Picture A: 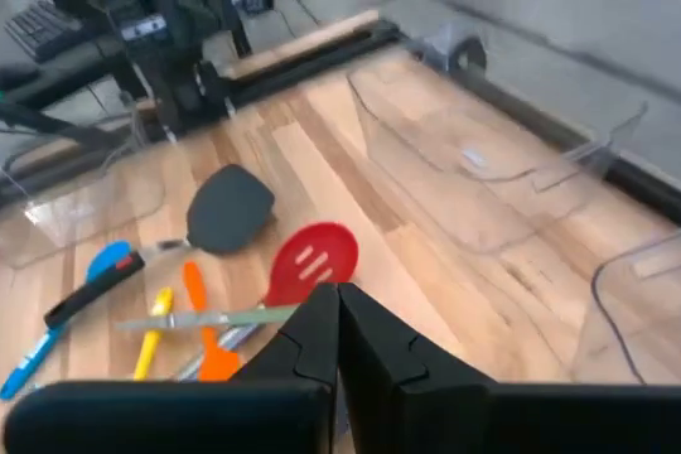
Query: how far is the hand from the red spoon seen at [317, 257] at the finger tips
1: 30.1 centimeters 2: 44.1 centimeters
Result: 1
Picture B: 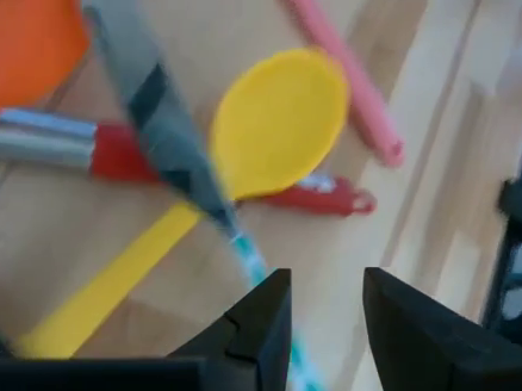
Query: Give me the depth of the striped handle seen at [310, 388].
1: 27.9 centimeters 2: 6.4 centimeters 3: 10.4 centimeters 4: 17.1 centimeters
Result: 4
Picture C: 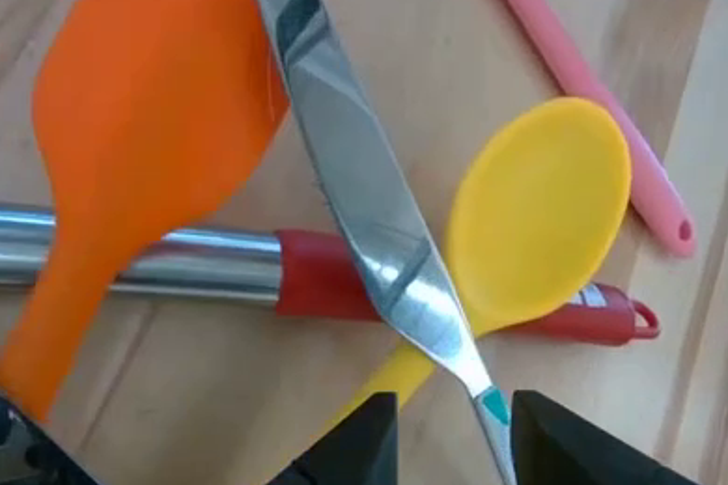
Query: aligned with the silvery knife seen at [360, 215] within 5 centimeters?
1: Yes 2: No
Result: 1
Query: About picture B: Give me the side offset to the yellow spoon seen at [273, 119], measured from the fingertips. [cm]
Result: Left 1.8 centimeters
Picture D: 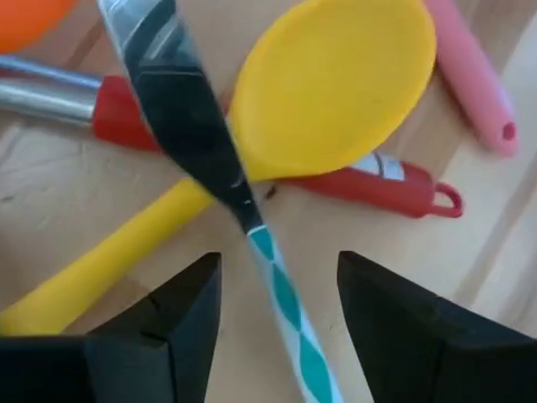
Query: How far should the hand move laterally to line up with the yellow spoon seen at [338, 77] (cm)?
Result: Right 1.4 centimeters
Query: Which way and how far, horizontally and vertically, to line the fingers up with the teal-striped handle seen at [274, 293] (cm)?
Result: Left 0.3 centimeters; down 0.4 centimeters
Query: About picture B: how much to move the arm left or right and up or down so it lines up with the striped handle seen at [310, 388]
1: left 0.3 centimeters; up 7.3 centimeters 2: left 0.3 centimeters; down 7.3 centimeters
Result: 2
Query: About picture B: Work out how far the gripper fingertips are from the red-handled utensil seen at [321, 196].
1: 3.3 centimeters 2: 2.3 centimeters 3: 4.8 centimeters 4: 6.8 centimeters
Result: 4
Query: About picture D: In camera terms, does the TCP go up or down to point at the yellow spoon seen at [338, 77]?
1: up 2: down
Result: 1
